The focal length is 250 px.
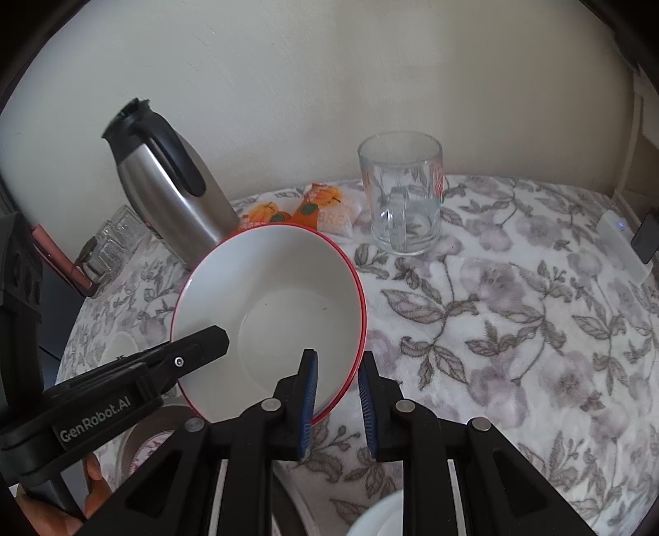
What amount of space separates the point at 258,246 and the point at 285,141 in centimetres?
31.9

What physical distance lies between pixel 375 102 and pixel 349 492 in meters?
0.47

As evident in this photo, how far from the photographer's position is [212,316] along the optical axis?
0.16 m

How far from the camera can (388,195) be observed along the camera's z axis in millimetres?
208

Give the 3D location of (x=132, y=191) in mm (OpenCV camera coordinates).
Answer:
(-278, -137, 244)

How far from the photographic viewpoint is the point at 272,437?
0.218ft

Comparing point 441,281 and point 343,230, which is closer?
point 441,281

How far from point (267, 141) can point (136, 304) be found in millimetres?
383

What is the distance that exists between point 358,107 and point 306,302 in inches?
12.63

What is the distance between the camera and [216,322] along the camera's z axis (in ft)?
0.52

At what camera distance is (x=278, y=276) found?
17.4 cm

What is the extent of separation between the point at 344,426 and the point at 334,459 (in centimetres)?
3.1

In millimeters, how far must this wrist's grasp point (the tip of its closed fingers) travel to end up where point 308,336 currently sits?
41

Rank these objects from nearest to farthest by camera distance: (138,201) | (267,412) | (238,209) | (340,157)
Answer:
(267,412), (138,201), (340,157), (238,209)

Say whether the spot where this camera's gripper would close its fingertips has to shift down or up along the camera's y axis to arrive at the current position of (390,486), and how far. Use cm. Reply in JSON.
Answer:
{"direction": "down", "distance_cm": 11.8}

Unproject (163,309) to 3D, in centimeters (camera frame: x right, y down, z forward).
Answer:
(-26.6, 2.9, 32.9)

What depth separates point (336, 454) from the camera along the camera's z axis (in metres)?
0.18

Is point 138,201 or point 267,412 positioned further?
point 138,201

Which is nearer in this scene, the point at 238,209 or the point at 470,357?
the point at 470,357

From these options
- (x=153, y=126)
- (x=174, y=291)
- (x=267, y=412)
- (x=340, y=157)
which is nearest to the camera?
(x=267, y=412)

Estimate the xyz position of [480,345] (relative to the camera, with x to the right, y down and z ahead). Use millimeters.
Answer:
(129, 48, 194)

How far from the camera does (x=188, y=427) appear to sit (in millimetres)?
60

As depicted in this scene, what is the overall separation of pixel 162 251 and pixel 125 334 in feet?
0.87

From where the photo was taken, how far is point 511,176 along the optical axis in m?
0.31

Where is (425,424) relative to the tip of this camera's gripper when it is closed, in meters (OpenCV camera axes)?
(0.027, 0.004, -0.063)

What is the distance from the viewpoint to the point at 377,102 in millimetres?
298

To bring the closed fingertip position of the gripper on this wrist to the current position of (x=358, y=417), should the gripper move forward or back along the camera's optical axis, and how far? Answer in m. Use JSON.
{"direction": "forward", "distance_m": 0.064}
